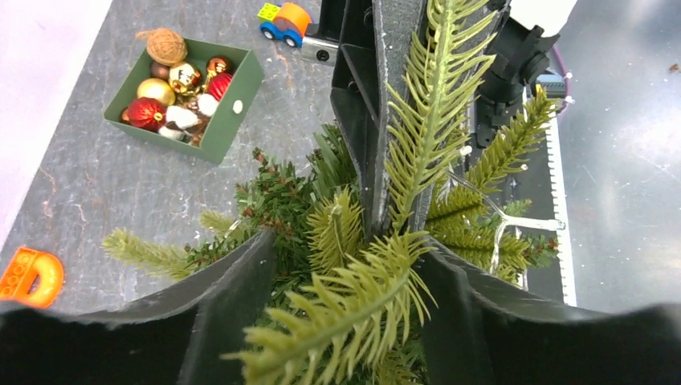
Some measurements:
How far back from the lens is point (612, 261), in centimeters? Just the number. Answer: 44.5
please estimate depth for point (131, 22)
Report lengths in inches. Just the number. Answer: 27.6
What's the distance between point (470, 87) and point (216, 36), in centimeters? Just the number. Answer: 67.8
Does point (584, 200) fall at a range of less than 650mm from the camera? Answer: yes
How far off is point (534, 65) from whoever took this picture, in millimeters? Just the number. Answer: 417
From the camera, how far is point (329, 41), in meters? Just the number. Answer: 0.157
